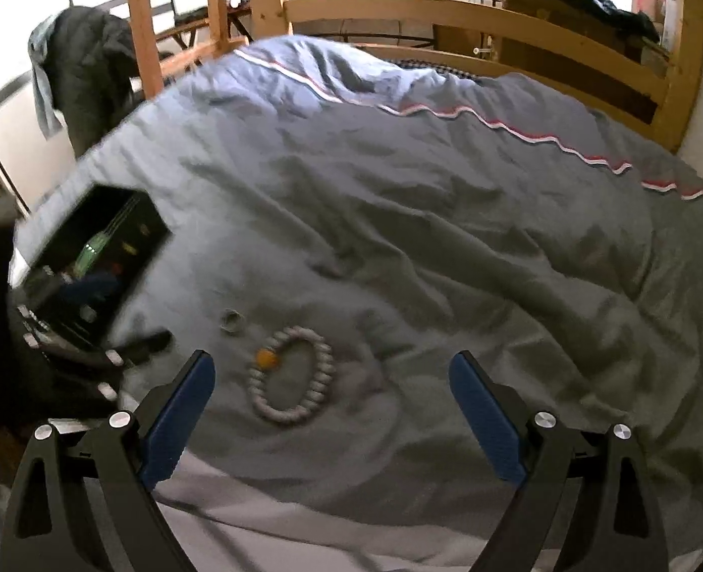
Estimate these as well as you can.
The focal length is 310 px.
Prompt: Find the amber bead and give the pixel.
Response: (266, 359)

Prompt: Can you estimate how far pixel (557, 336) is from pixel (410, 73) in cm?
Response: It comes to 50.4cm.

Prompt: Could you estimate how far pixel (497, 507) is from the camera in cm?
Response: 14.0cm.

